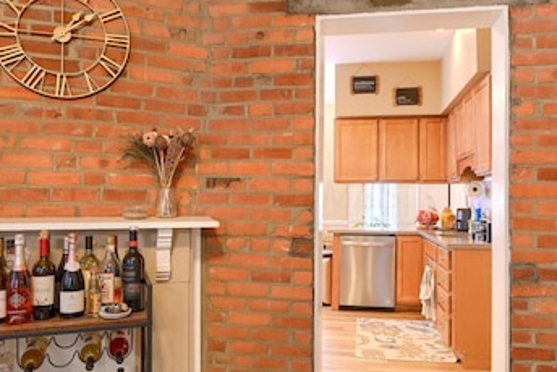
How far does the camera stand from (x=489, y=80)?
11.1 ft

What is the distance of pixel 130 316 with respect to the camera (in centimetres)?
169

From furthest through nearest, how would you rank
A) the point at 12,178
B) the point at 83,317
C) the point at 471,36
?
1. the point at 471,36
2. the point at 12,178
3. the point at 83,317

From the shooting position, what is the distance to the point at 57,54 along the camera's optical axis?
82.0 inches

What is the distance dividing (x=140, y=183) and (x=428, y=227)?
380 centimetres

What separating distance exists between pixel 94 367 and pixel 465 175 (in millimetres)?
3643

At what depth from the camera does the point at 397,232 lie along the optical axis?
492 centimetres

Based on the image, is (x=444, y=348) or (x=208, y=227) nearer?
(x=208, y=227)

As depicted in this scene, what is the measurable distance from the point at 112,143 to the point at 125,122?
0.12m

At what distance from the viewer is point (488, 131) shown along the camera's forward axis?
133 inches

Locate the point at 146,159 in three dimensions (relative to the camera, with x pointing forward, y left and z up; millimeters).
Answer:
(2159, 628, 126)

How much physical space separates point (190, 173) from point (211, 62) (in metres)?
0.58

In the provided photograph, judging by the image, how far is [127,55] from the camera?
2154mm

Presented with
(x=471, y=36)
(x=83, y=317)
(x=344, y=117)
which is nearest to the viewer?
(x=83, y=317)

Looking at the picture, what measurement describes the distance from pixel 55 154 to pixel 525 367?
2.34 metres

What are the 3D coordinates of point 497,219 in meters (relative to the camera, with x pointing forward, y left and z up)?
(2.11, -1.07, -0.16)

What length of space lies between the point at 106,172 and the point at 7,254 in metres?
0.53

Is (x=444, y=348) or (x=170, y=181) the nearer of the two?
(x=170, y=181)

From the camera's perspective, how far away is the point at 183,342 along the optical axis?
84.6 inches

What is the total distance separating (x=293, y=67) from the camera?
2200mm

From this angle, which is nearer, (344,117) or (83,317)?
(83,317)

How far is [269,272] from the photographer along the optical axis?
220 cm

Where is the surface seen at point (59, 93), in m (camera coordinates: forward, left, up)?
(2.08, 1.00, 0.42)
